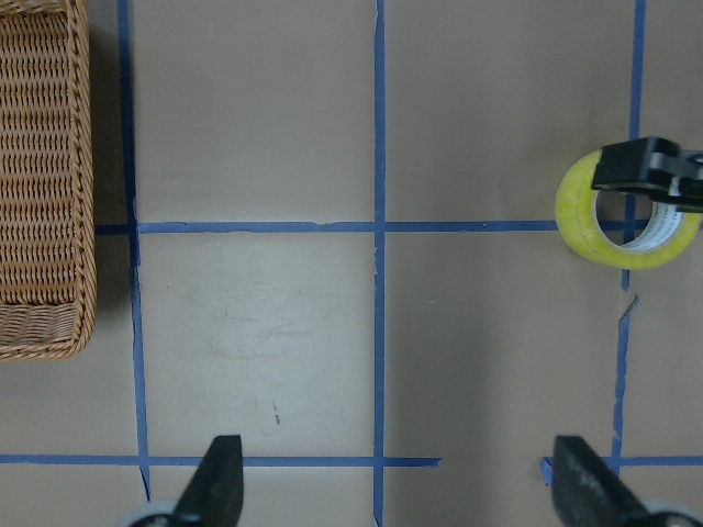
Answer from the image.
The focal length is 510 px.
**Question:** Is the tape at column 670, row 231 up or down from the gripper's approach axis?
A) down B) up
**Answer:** B)

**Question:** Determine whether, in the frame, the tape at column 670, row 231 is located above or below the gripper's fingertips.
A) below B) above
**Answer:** B)

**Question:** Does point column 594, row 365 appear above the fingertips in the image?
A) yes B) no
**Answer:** A)

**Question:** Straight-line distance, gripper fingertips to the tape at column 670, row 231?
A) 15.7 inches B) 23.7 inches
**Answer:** A)

